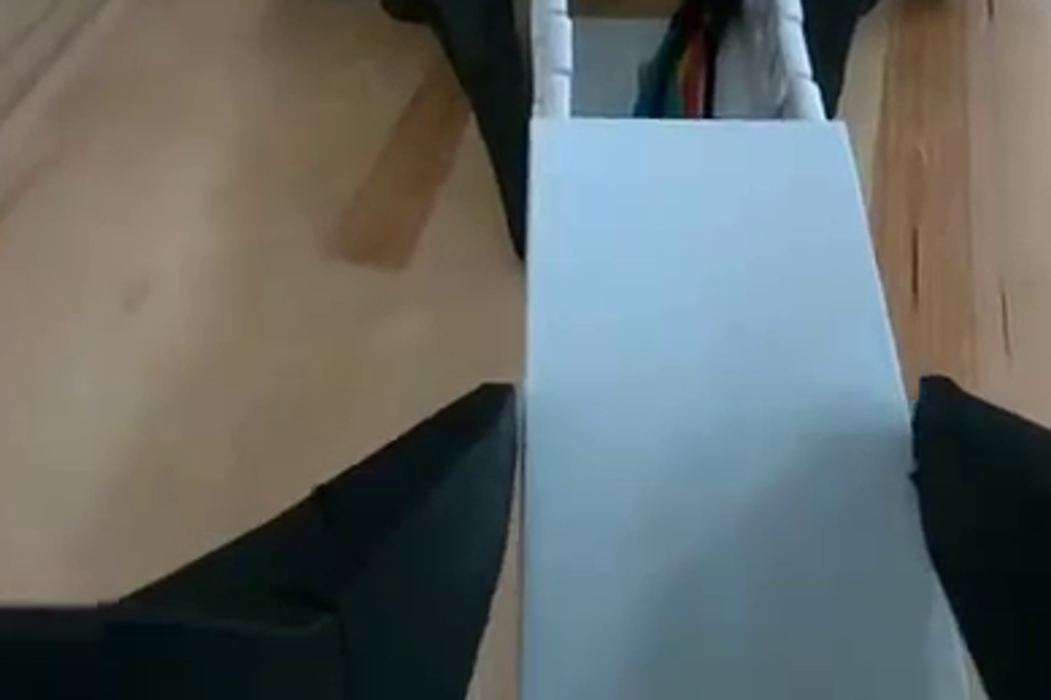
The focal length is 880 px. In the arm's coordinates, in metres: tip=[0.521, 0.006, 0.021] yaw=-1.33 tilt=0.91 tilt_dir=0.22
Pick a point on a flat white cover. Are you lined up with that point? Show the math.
Flat white cover: pixel (703, 390)
Spot straight below the gripper: (742, 433)
Offset right in the picture ≈ -0.006 m
Offset up in the picture ≈ 0.002 m
Picture right, in the arm's axes = (cos(yaw), sin(yaw)) = (cos(-1.33), sin(-1.33)) = (0.238, -0.971)
Picture up, in the arm's axes = (-sin(yaw), cos(yaw)) = (0.971, 0.238)
Move = offset right * picture right + offset up * picture up = -0.006 * (0.238, -0.971) + 0.002 * (0.971, 0.238) = (0.001, 0.006) m
Goal = tip + move = (0.521, 0.006) + (0.001, 0.006) = (0.522, 0.012) m
Distance to move = sqrt(0.001^2 + 0.006^2) = 0.006 m
Lined up (within 0.02 m)? 0.006 < 0.02, so yes
